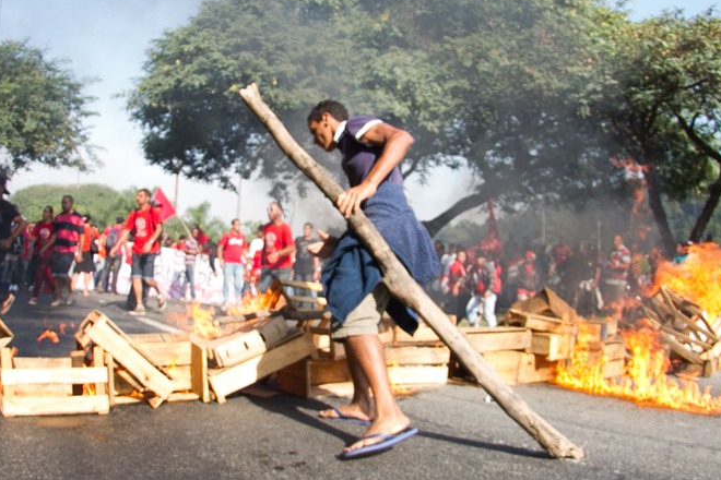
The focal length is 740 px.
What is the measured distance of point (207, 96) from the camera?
19.0 m

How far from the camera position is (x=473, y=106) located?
753 inches

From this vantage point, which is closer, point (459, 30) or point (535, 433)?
point (535, 433)

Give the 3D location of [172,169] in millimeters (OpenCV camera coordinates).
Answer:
(-5628, -2102, 22154)

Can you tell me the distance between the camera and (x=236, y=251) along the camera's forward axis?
15545 mm

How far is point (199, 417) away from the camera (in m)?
4.21

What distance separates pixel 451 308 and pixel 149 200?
6.68 meters

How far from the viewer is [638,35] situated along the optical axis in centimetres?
1878

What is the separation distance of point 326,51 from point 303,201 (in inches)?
198

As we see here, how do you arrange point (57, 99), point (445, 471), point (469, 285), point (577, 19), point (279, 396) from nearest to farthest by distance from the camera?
point (445, 471)
point (279, 396)
point (469, 285)
point (577, 19)
point (57, 99)

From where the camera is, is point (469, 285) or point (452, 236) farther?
point (452, 236)

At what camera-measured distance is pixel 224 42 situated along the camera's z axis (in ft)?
59.6

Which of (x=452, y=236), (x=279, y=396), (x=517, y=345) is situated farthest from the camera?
(x=452, y=236)

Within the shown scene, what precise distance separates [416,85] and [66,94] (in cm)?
1258

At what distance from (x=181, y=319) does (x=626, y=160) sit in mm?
13838

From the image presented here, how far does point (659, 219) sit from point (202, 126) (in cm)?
1252

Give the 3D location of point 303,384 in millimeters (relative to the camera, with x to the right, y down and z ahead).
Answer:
(-380, 959, 4885)

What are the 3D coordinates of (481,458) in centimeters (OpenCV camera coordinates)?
(58, 104, 351)

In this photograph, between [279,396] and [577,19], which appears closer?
[279,396]

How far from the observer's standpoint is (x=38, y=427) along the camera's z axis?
3903 millimetres

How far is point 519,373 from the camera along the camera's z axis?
20.0ft

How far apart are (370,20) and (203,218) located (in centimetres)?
3133

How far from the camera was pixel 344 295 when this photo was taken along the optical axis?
12.1ft
